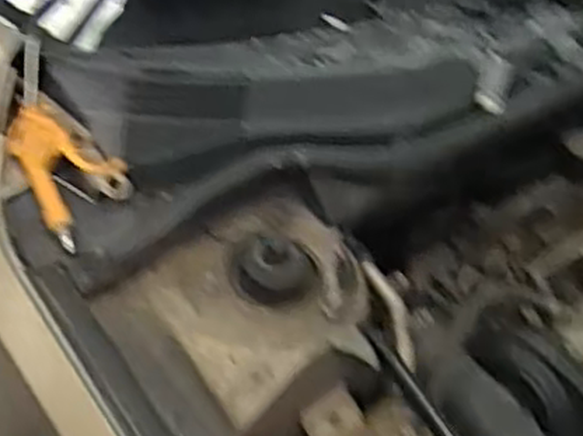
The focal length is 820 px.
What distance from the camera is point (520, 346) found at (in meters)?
0.875

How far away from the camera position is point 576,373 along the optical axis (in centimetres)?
85.1

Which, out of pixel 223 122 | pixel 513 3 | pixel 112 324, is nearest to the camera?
pixel 112 324

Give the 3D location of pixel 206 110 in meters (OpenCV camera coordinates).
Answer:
(-0.086, -0.109, 0.826)

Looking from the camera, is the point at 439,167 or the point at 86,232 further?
the point at 439,167

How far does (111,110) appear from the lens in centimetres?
80.8

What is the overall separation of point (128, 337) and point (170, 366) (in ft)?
0.145

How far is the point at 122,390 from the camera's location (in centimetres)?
67.4

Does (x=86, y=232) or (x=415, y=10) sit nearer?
(x=86, y=232)

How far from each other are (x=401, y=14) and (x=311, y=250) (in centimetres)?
33.6

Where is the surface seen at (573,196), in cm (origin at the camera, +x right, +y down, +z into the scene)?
(38.3, -2.9, 112.6)

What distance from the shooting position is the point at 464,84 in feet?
3.029

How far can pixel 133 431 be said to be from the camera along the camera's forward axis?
2.162ft

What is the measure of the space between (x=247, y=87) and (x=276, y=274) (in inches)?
8.00

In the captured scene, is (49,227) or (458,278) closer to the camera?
(49,227)

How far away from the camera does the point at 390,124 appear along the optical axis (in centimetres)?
87.8

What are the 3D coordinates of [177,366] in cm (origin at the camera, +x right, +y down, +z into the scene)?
(-9.7, 12.6, 70.7)

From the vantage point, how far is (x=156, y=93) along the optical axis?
81.5 centimetres

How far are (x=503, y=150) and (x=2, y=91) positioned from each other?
657mm

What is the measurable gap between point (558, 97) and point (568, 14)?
0.455 ft

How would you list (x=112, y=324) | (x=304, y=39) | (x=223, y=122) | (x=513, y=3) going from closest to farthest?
(x=112, y=324) < (x=223, y=122) < (x=304, y=39) < (x=513, y=3)

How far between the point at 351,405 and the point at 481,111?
35.2 cm

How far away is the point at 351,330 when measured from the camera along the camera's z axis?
77.1cm
